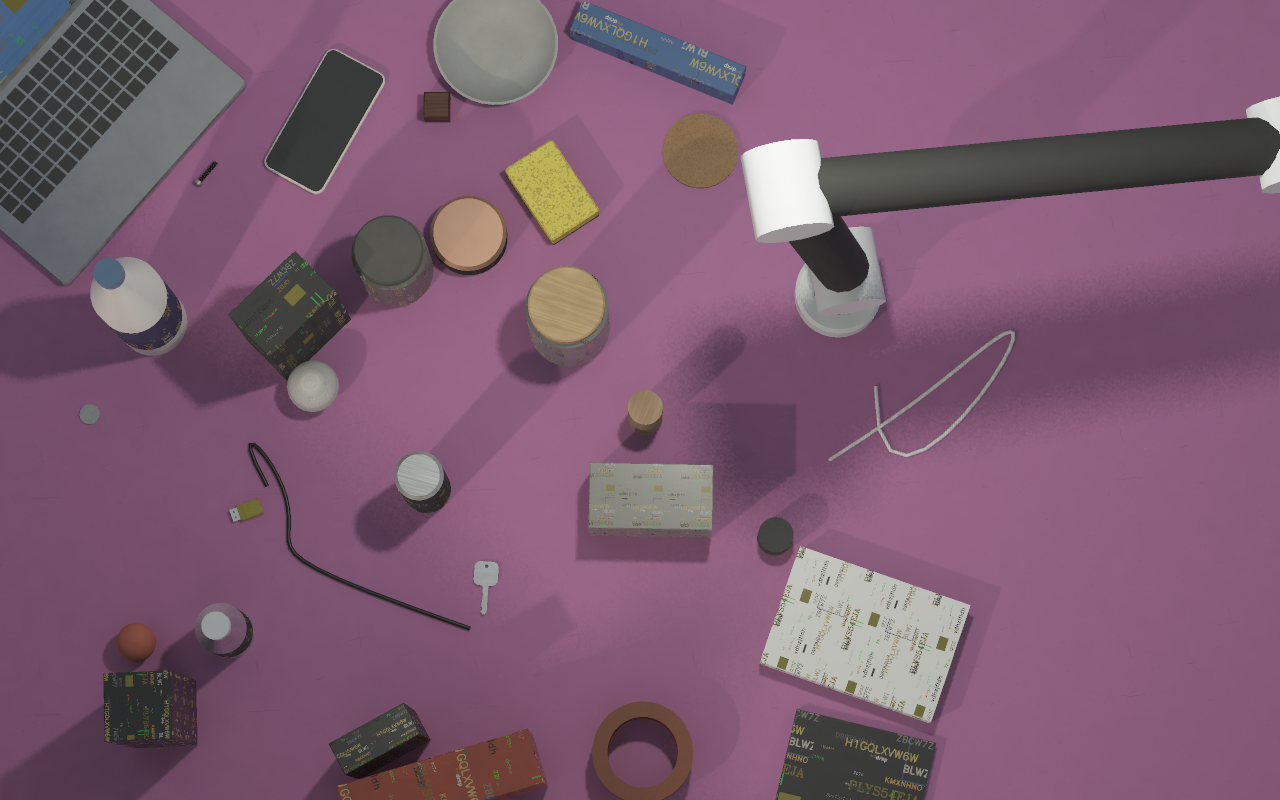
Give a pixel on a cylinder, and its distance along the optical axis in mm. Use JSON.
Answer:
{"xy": [645, 412], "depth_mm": 3449}

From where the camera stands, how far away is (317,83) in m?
3.580

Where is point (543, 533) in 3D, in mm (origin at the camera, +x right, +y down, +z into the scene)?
(-106, 147, 3514)

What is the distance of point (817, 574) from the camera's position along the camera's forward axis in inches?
136.98

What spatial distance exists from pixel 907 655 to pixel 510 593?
0.440m

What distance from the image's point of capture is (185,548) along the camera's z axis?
351.3 cm

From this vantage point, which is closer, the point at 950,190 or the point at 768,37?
the point at 950,190

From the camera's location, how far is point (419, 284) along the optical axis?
348.5 cm

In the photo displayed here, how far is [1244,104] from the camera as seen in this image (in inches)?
141.06

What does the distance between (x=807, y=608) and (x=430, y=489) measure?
435 mm

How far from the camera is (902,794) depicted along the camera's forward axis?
346.2cm

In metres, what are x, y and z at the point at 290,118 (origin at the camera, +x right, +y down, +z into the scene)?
(-0.392, -0.316, 3.574)

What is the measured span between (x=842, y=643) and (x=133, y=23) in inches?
41.53

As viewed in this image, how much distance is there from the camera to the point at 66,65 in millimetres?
3579

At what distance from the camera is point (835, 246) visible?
3.132 m

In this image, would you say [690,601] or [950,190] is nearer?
[950,190]

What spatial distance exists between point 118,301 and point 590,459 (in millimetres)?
557
